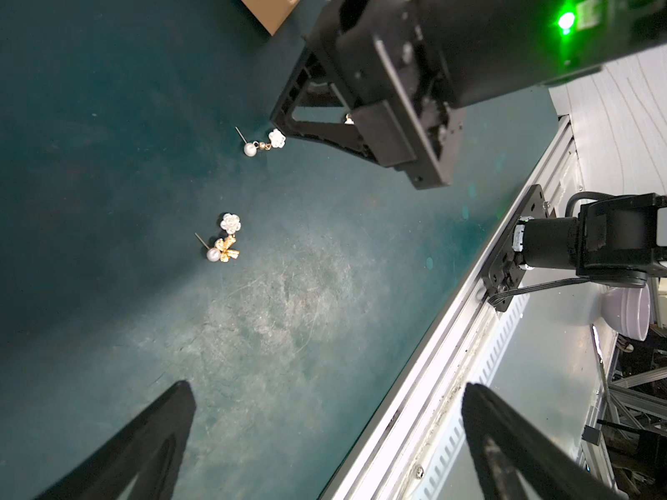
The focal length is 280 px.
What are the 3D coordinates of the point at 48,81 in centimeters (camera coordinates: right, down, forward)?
(-13.2, -7.3, 12.6)

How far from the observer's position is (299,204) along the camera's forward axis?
204mm

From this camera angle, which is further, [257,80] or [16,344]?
[257,80]

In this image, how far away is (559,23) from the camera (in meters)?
0.08

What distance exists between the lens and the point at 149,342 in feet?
0.50

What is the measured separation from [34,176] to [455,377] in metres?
0.37

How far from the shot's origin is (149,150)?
150 mm

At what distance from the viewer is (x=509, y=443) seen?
74mm

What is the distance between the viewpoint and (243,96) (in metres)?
0.18

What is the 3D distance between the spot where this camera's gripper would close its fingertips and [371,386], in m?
0.17

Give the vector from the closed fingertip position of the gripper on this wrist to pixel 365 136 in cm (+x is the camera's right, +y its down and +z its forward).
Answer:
(1.4, -9.0, 1.3)

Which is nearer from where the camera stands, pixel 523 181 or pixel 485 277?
pixel 485 277

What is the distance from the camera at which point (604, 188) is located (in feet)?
1.83

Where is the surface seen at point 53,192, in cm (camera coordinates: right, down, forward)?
(-13.1, -2.5, 12.8)

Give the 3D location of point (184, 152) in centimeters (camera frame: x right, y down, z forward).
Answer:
(-8.6, -5.3, 15.9)

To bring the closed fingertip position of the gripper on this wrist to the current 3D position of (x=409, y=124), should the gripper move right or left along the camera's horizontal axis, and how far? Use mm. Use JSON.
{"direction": "right", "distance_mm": 28}

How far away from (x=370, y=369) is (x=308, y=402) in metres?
0.06

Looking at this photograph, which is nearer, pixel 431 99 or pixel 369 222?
pixel 431 99

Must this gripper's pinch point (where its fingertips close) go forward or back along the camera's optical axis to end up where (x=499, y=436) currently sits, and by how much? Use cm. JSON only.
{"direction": "back", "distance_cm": 1.8}

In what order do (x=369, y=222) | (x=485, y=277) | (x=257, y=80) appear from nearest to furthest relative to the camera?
(x=257, y=80)
(x=369, y=222)
(x=485, y=277)

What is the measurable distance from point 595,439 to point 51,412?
0.86 metres

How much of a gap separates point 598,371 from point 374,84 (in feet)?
2.90

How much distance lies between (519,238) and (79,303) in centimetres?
43.6

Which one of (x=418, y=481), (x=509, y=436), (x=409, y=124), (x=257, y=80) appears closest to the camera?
(x=509, y=436)

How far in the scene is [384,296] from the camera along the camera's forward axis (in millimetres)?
255

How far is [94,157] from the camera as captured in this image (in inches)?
5.37

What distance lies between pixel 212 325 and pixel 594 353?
0.82 metres
